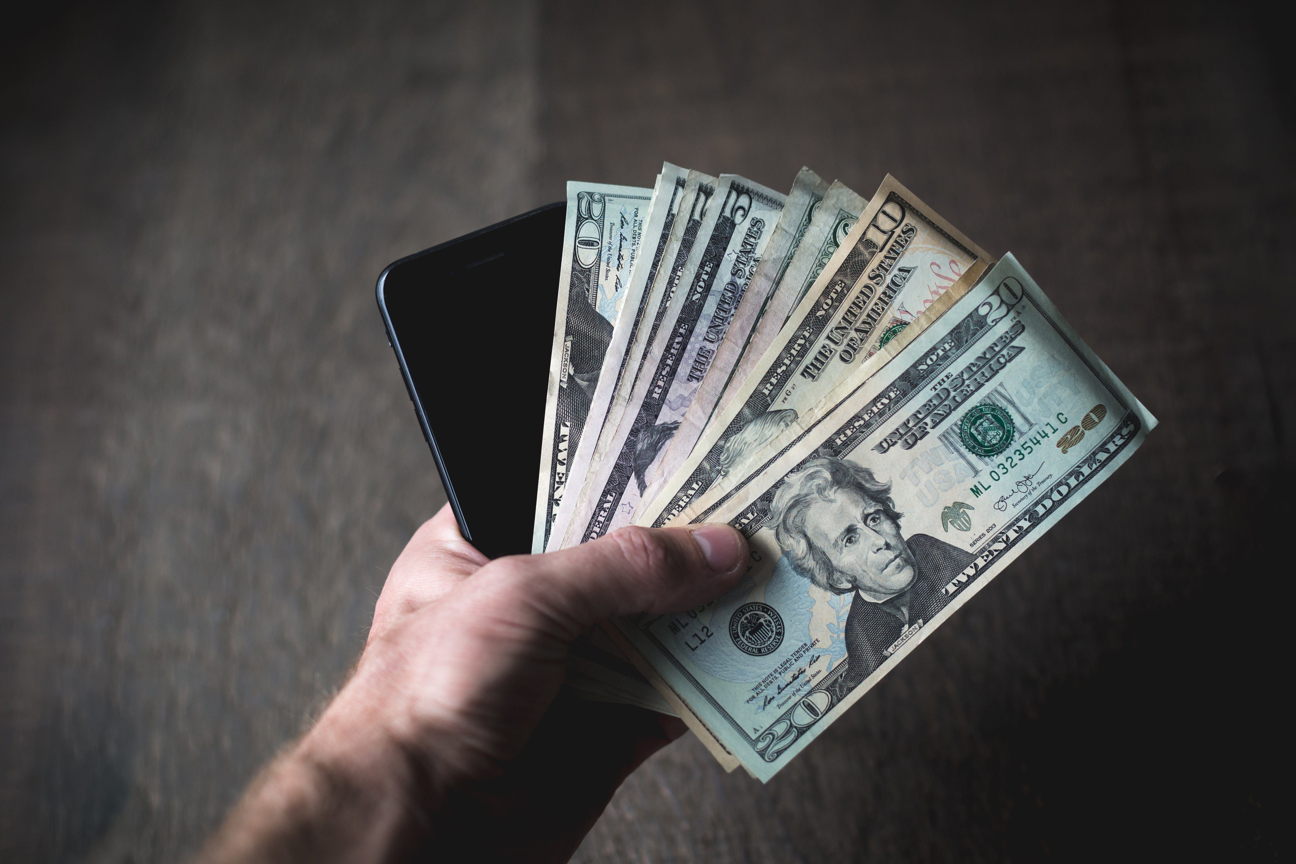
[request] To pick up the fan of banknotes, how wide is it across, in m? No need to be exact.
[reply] 0.16
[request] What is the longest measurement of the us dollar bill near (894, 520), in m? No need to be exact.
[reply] 0.15
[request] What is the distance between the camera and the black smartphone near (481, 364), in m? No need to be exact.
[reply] 0.27
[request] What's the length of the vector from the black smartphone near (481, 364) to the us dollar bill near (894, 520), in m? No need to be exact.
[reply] 0.13
